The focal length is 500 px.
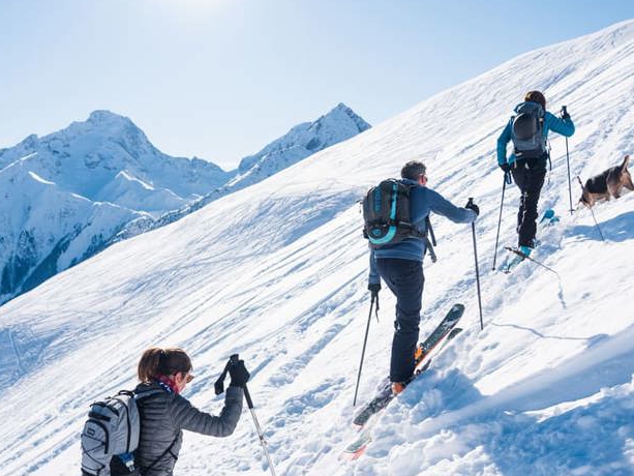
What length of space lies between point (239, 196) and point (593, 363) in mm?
34672

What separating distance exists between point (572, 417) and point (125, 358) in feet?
52.1

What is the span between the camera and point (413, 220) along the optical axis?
5.60 metres

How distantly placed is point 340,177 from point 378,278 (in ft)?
84.0

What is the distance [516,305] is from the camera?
7.03 meters

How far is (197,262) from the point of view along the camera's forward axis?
27.0 meters

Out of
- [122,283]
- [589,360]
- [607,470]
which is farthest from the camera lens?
[122,283]

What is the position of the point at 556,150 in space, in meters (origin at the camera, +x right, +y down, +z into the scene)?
(6.38, -2.31, 14.39)

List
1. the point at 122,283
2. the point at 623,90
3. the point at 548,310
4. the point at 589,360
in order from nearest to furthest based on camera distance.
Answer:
the point at 589,360, the point at 548,310, the point at 623,90, the point at 122,283

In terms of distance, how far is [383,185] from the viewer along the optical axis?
5708 mm

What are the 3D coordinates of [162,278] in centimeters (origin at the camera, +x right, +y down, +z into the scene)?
(-857, 228, 2688)

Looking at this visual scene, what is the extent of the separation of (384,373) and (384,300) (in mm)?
4457

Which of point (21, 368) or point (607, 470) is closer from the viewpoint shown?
point (607, 470)

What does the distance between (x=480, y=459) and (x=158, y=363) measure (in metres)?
2.90

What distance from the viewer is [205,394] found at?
979 cm

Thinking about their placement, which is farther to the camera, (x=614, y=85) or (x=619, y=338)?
(x=614, y=85)

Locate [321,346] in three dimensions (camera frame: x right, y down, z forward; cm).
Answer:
(5, 208, 957)

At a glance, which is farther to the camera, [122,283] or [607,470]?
[122,283]

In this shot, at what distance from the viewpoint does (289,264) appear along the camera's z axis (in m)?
18.7

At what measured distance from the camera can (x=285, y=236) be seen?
25171 mm

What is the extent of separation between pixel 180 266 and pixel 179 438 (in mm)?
24506

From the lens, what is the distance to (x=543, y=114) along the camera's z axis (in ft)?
26.5

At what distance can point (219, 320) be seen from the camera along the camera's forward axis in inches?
597
